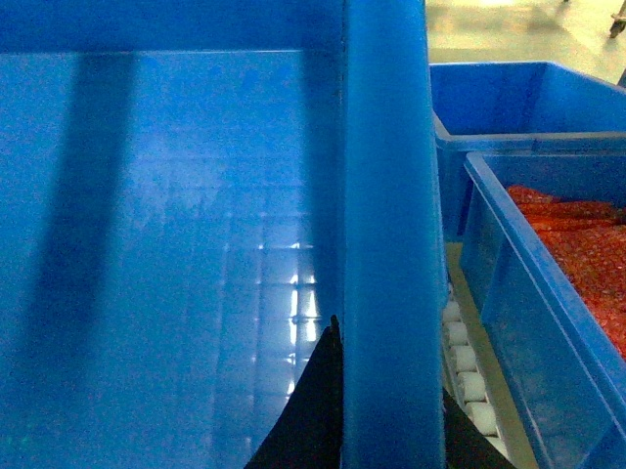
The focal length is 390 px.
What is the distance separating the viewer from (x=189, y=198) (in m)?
0.242

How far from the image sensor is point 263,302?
0.224m

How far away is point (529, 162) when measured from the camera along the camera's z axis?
0.493 metres

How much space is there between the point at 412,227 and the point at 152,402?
0.643ft

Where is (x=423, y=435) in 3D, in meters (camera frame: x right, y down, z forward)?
(0.016, 0.031, 0.062)

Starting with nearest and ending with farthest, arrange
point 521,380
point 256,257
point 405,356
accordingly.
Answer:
point 405,356
point 256,257
point 521,380

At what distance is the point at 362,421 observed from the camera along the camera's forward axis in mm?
64

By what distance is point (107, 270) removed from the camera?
232 millimetres

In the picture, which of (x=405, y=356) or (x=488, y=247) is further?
(x=488, y=247)

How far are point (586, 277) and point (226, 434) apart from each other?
0.390 m

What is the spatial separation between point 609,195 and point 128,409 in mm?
587

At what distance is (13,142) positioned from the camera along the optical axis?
0.842ft

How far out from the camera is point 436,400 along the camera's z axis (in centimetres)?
6.3

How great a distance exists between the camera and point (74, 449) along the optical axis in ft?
0.653

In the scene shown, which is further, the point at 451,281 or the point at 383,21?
the point at 451,281

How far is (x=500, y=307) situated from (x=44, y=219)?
0.415 metres

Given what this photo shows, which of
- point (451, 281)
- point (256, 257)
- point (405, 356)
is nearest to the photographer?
point (405, 356)

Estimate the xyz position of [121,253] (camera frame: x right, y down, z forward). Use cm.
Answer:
(-12.0, 0.7, 23.6)

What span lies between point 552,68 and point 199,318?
881 millimetres

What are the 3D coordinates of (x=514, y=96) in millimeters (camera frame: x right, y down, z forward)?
(413, -312, 829)

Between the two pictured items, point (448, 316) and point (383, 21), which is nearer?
point (383, 21)

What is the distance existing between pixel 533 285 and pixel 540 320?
2.9 centimetres

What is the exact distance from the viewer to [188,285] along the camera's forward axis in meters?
0.228
